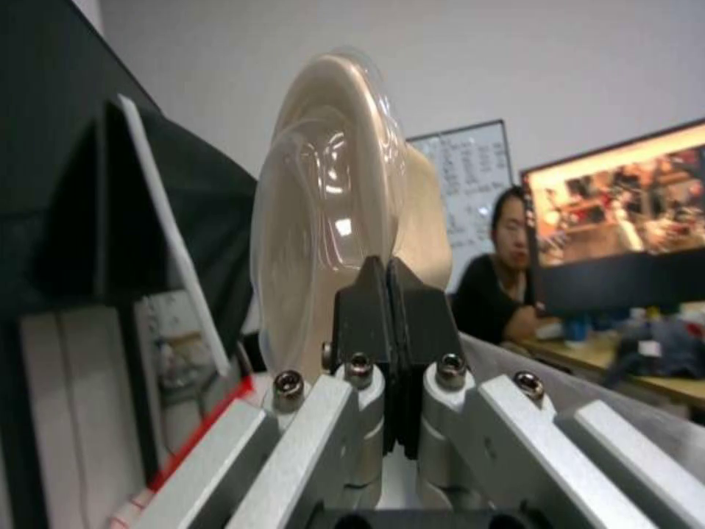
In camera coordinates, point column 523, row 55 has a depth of 2.6 meters.
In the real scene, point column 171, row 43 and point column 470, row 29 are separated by 2.1 meters, point to point.
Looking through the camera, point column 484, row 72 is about 2.6 meters away.
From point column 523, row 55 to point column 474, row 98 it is 0.4 meters.
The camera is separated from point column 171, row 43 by 2.5 meters.
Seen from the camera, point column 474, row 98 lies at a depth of 2.6 meters.
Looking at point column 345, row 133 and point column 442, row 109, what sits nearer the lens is point column 345, row 133.
